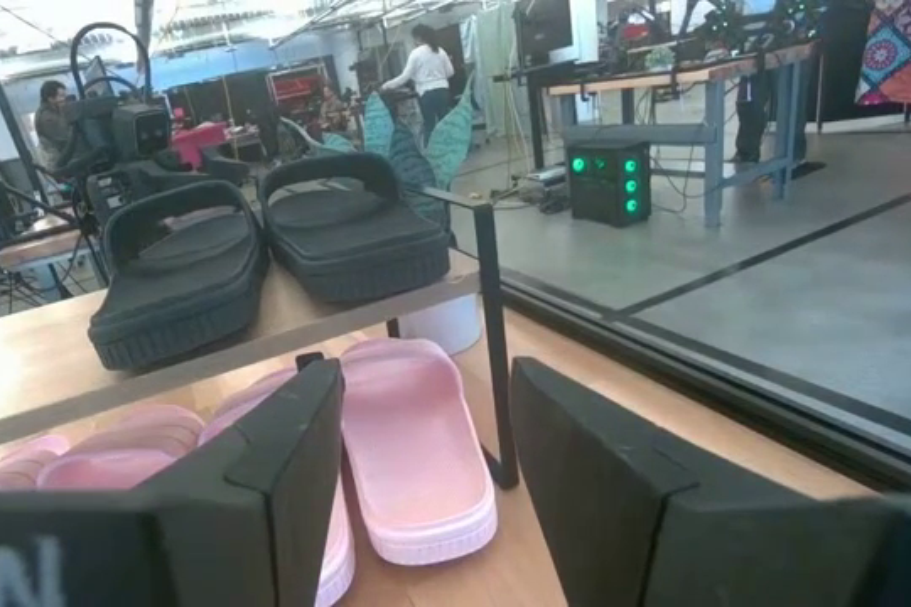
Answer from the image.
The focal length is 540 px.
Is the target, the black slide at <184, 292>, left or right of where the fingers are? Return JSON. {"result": "left"}
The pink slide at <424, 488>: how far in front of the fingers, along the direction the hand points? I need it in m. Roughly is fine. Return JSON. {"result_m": 0.16}
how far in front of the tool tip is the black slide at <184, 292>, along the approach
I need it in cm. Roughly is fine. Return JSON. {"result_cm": 13}
